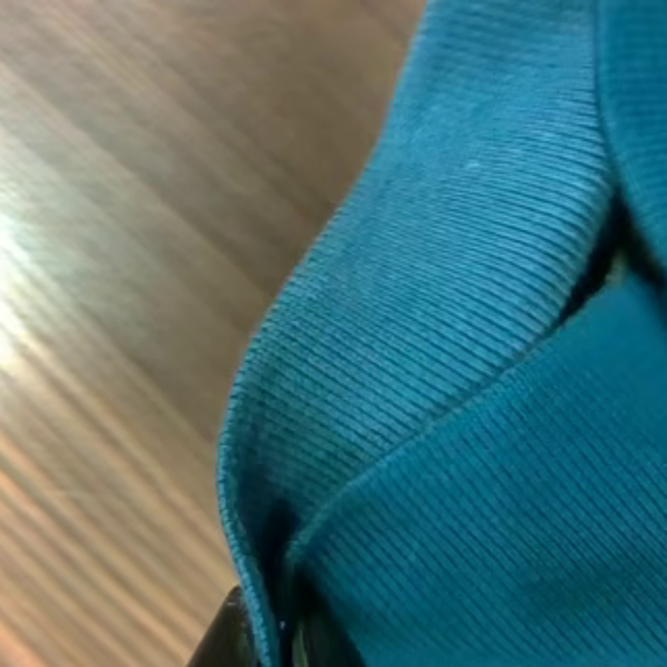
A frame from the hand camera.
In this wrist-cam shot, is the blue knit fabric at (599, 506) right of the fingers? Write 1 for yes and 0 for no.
1
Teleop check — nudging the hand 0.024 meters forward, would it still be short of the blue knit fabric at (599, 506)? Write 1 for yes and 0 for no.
1
